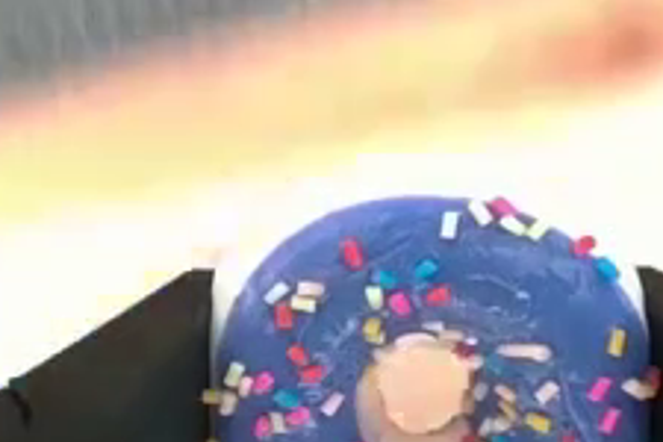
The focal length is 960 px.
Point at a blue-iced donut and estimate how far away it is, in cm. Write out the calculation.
Location: (414, 272)
Edge pixels: (217, 422), (650, 400)
Size in pixels = √((650 − 217)² + (422 − 400)²) = 434 px
True size ≈ 4.2 cm
Depth = focal length × true size ÷ size in pixels = 960 × 4.2 ÷ 434 = 9.3 cm
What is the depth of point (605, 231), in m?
0.17
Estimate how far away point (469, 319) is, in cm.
9.1
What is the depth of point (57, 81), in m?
0.17
